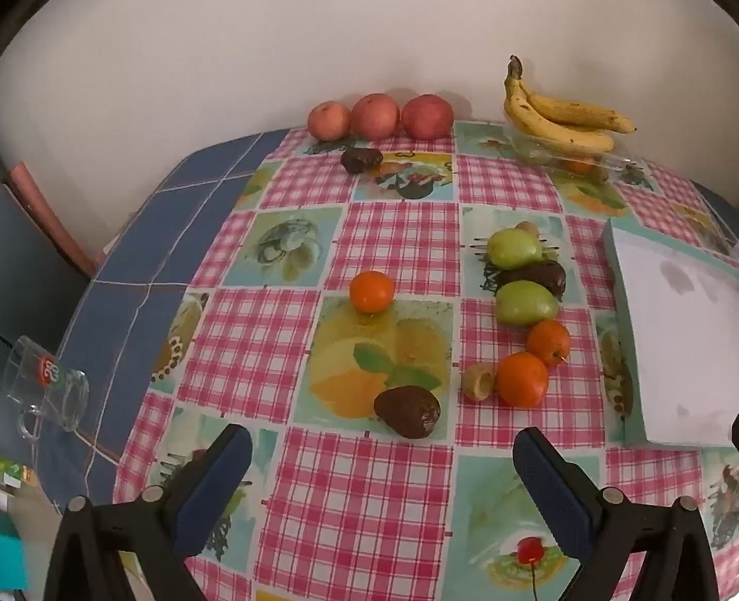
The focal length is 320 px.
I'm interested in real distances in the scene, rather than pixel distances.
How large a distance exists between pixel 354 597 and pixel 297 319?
22.7cm

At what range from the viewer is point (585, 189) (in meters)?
0.326

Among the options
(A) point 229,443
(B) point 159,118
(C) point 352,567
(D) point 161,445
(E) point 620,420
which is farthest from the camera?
(B) point 159,118

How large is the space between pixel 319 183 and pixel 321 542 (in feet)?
1.262

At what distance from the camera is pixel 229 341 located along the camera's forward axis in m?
0.270

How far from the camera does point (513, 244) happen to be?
24.8 cm

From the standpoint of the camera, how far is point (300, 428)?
0.215 metres

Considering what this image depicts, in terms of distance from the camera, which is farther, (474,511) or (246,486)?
(246,486)

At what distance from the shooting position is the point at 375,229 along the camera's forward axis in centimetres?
32.4

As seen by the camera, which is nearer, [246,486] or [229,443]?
[229,443]

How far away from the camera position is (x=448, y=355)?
234 millimetres

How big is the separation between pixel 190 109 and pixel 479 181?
0.608 metres

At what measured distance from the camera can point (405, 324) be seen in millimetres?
255

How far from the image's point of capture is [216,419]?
0.227 metres

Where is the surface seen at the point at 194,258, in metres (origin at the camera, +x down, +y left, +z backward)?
(-0.058, 0.219, -0.352)

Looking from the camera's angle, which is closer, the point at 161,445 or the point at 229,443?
the point at 229,443

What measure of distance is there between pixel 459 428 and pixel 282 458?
0.425 feet

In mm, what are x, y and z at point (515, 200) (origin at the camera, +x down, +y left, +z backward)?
(-117, -164, -319)

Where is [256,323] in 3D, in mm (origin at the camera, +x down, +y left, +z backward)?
(19, 105, -277)

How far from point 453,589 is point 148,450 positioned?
275 mm

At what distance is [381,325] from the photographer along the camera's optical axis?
257 mm

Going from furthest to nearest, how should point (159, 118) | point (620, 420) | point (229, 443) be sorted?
point (159, 118), point (620, 420), point (229, 443)

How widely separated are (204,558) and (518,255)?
35.6 centimetres
